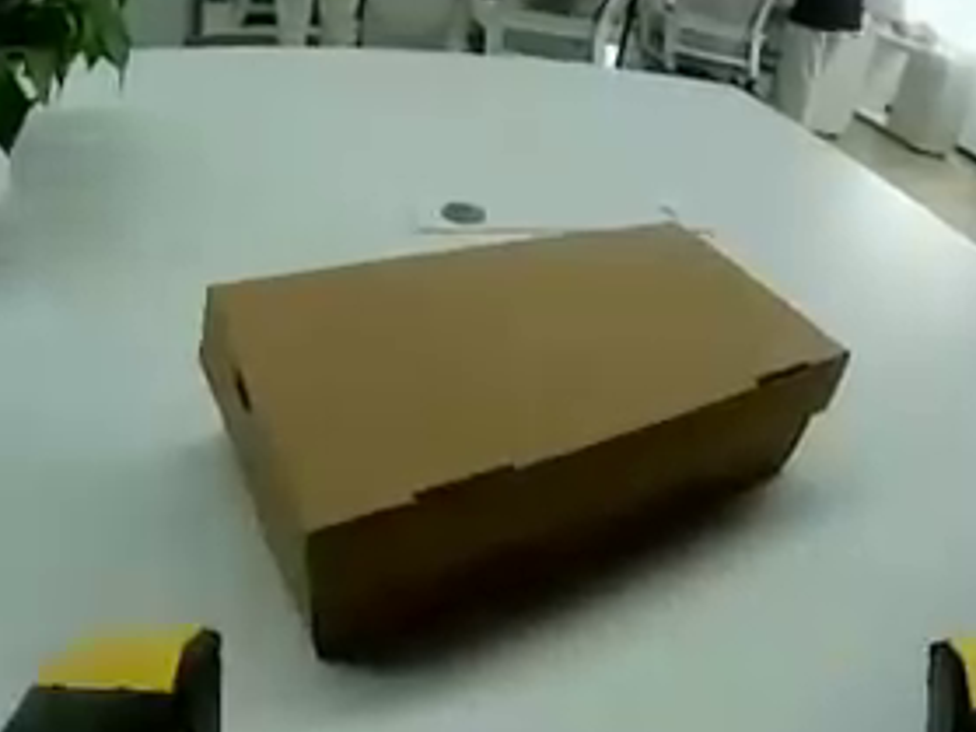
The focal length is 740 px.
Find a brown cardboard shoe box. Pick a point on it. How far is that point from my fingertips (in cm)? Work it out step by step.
Where the fingertips would meet: at (562, 586), depth ≈ 12.4 cm
Brown cardboard shoe box: at (515, 415), depth ≈ 29.1 cm
Forward = object depth − fingertip depth = 29.1 − 12.4 = 16.7 cm
Right of the fingertips ≈ -2.2 cm
Down from the fingertips ≈ -0.5 cm
Total distance = √(forward² + right² + down²) = √(16.7² + (-2.2)² + (-0.5)²) = 16.9 cm
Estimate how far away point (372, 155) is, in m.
0.722
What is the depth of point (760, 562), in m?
0.368
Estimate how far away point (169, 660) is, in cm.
8.4
